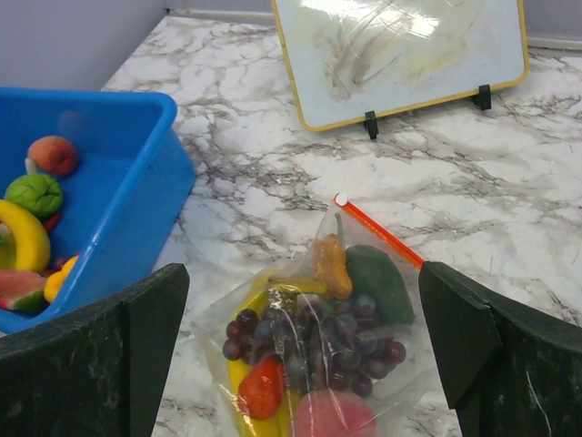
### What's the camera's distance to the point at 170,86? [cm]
Roughly 72.5 centimetres.

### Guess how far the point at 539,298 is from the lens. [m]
Roughly 0.372 metres.

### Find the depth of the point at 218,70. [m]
Roughly 0.708 metres.

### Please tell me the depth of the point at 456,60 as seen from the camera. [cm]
Roughly 48.2 centimetres.

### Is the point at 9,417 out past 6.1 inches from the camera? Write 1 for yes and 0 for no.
0

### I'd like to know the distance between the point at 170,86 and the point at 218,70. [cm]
Roughly 9.3 centimetres.

